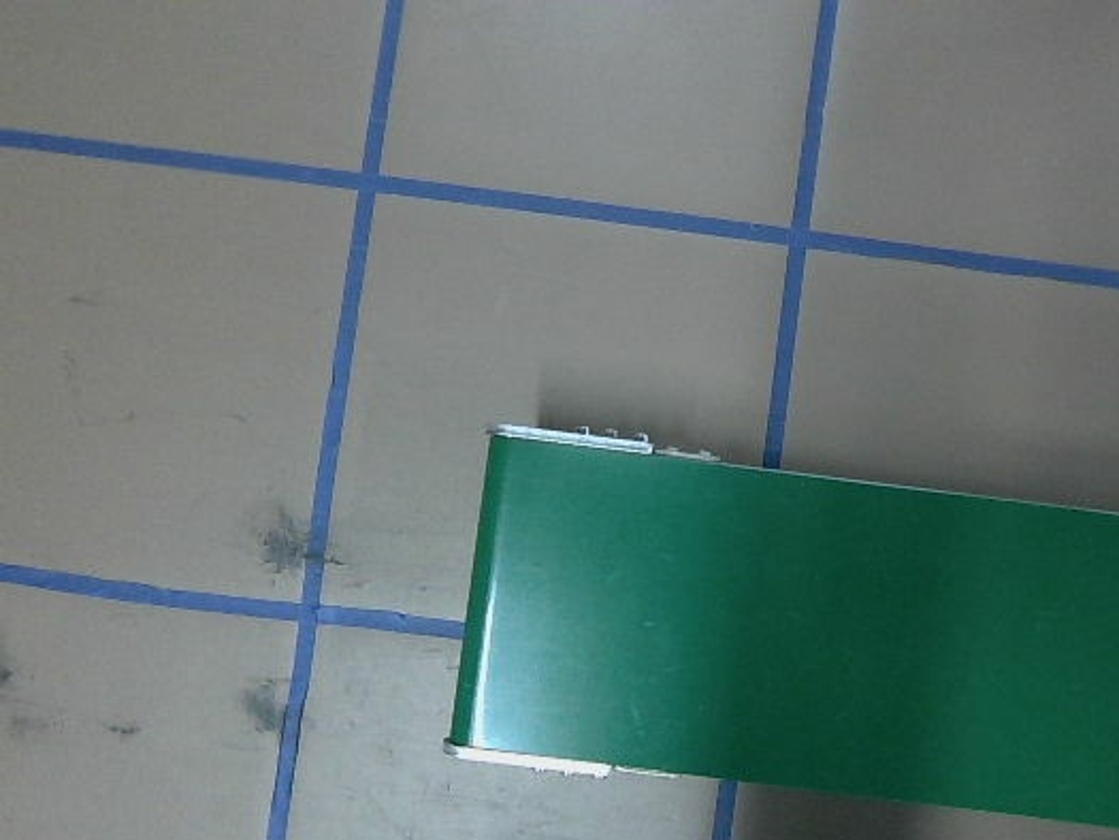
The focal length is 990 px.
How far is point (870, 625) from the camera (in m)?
0.47
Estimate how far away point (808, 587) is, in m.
0.47
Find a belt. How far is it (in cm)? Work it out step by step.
Location: (896, 649)
Endpoints: (905, 801), (947, 493)
Apparent size = √((947 − 905)² + (801 − 493)²) = 311 px
True size ≈ 14.8 cm
Distance from the camera = focal length × true size / apparent size = 990 × 14.8 / 311 = 47.1 cm
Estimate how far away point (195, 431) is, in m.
0.54
